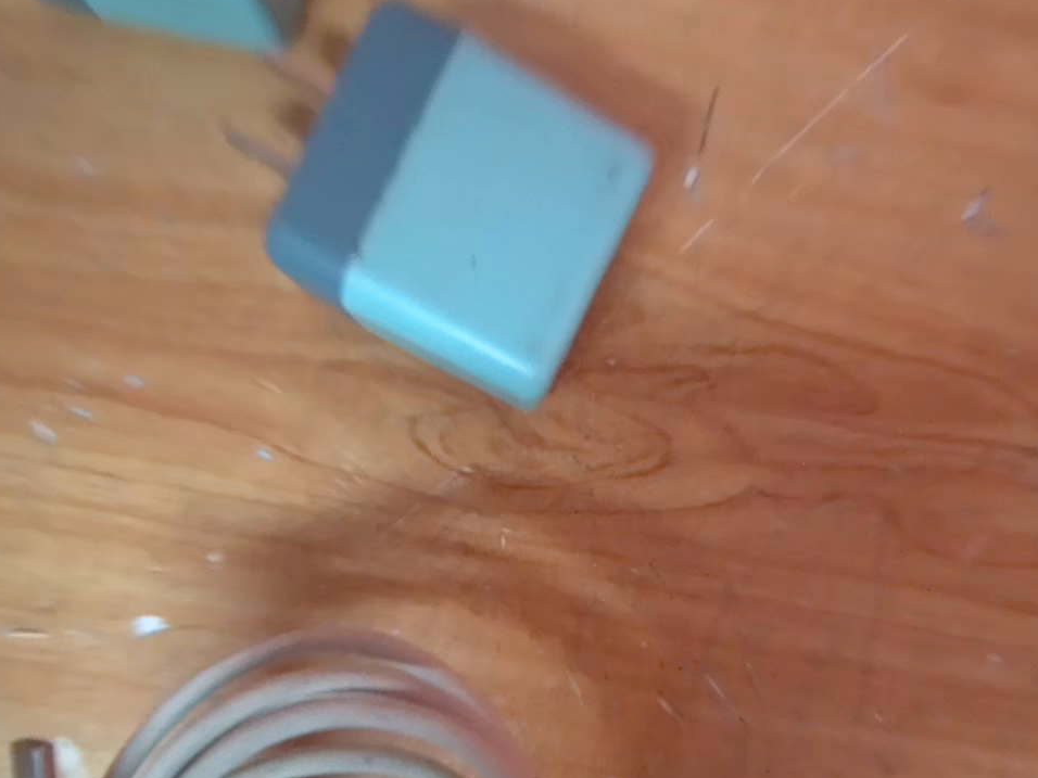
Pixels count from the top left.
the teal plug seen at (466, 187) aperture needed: 46 mm
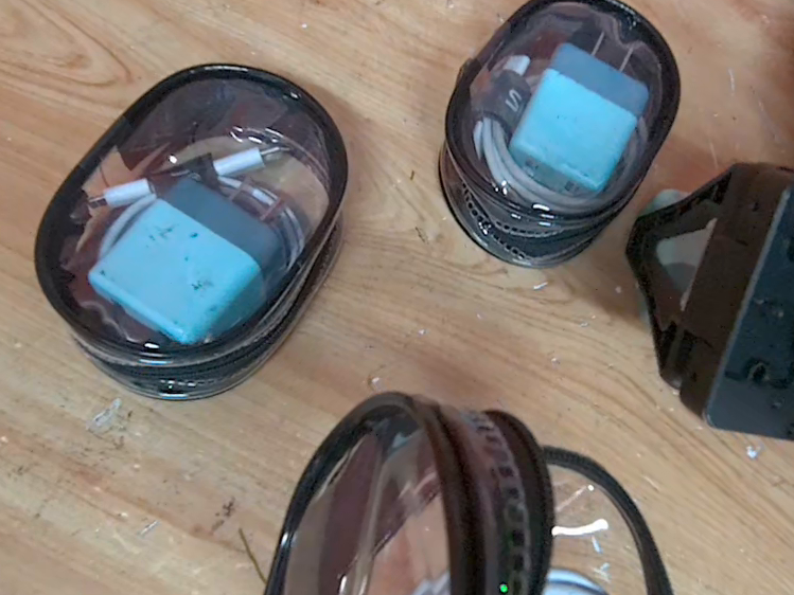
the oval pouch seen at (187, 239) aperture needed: 105 mm
